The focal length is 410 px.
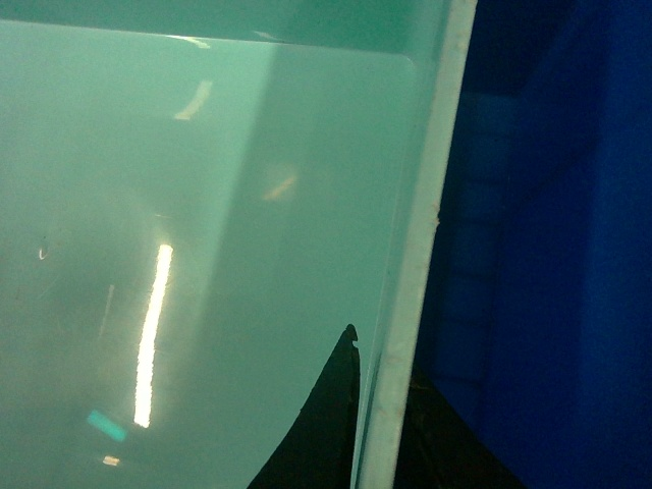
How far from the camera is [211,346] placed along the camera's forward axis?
0.15m

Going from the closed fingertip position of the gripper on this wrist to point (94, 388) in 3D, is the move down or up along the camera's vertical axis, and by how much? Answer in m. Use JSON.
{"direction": "down", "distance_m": 0.030}

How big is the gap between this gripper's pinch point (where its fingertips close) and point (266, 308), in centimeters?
6.3

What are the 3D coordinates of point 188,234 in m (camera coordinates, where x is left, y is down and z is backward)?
(0.057, -0.007, -0.162)

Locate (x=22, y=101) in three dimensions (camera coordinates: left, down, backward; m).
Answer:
(0.137, -0.066, -0.180)

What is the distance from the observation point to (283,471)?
0.06 meters

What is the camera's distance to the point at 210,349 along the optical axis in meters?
0.15

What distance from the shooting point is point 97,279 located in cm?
16.3

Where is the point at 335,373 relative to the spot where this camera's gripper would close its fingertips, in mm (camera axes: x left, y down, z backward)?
(8, 1, 20)

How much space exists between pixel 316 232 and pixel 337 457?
0.10m

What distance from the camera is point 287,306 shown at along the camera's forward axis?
154 mm

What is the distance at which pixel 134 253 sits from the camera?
0.16 meters

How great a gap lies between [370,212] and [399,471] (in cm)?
10.2

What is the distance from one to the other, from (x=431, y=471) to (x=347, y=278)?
0.10 meters

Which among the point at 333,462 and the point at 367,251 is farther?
the point at 367,251

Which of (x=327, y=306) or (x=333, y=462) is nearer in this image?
(x=333, y=462)

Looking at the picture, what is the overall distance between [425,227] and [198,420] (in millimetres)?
122

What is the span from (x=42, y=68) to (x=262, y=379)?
0.17 metres

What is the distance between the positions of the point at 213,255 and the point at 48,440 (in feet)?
0.31

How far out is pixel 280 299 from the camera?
15.4 centimetres

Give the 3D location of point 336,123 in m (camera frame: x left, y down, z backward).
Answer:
(-0.002, -0.053, -0.169)

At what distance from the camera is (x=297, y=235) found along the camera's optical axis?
0.517 ft

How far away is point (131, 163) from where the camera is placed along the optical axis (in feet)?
0.55

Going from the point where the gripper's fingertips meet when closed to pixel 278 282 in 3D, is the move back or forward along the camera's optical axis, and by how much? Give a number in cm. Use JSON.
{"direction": "forward", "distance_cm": 5.4}

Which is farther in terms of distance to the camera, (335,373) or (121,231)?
(121,231)
